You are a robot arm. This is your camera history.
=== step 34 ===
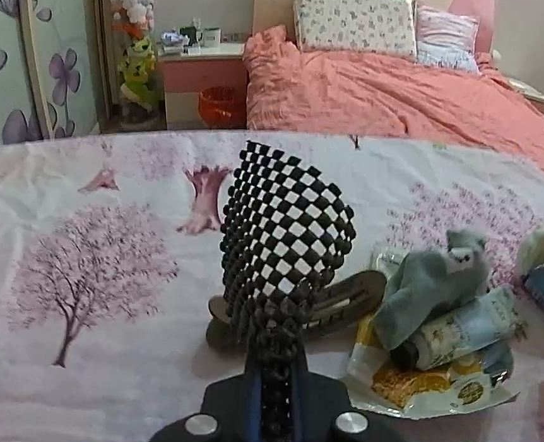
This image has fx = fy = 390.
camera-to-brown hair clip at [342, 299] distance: 220 mm.
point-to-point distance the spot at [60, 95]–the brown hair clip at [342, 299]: 1781 mm.
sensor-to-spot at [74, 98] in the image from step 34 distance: 1707 mm.
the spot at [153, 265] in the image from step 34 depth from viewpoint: 256 mm.
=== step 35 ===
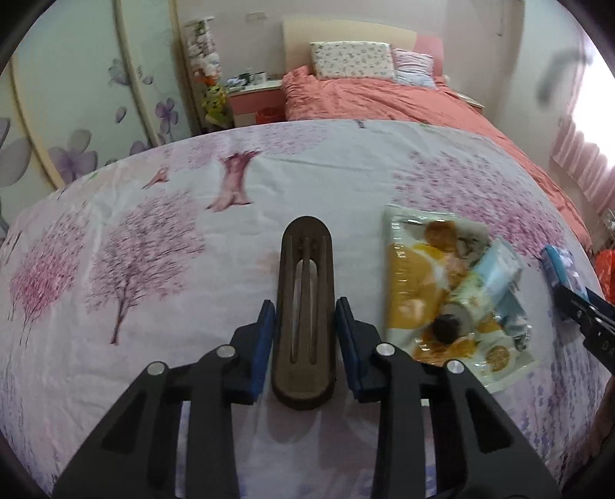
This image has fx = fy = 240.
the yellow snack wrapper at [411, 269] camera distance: 127 mm.
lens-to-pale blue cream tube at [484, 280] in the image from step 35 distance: 110 mm.
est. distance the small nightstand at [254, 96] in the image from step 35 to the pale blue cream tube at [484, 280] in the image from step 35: 1884 mm.
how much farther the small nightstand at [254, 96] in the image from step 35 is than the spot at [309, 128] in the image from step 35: 1206 mm.
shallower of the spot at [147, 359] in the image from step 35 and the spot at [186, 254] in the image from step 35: The spot at [147, 359] in the image from step 35.
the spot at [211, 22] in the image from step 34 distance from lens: 2015 mm.
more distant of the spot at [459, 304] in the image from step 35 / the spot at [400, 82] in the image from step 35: The spot at [400, 82] in the image from step 35.
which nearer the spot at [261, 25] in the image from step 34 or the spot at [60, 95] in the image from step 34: The spot at [60, 95] in the image from step 34.
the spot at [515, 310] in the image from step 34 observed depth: 227 mm.
